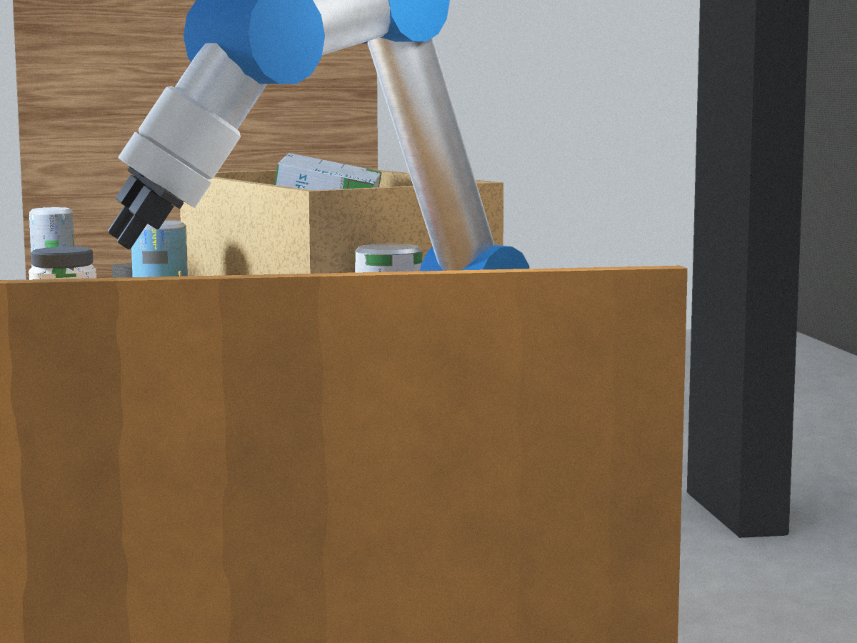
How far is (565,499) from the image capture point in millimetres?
1276

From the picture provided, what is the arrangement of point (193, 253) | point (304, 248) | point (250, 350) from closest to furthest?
1. point (250, 350)
2. point (304, 248)
3. point (193, 253)

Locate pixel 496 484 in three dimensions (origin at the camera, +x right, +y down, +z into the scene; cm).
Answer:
(5.9, 14.0, 126.5)

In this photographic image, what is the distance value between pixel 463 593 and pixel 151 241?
675mm

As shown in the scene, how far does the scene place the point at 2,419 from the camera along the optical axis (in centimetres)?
119.4

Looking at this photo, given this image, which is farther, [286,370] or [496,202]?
[496,202]

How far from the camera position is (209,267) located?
1881mm

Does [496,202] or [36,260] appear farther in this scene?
[496,202]

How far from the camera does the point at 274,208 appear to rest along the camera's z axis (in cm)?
170.0

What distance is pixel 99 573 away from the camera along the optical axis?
122.6 cm

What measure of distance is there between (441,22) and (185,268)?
1.860ft

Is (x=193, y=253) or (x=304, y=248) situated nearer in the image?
(x=304, y=248)

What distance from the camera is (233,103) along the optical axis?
3.773 ft

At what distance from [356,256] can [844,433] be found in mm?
3356

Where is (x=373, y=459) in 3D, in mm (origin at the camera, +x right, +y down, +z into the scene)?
(-46, 117, 1245)

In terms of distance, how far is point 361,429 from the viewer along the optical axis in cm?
124.0

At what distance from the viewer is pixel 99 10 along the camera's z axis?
3.147 meters

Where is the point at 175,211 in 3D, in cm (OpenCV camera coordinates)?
(-55.9, -24.4, 323.8)

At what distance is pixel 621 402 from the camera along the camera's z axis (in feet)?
4.165

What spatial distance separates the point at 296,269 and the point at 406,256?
14.9 centimetres

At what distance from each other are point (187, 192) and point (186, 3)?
213.1 centimetres

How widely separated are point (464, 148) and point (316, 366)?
303mm

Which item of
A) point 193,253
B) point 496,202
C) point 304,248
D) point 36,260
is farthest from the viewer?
point 193,253
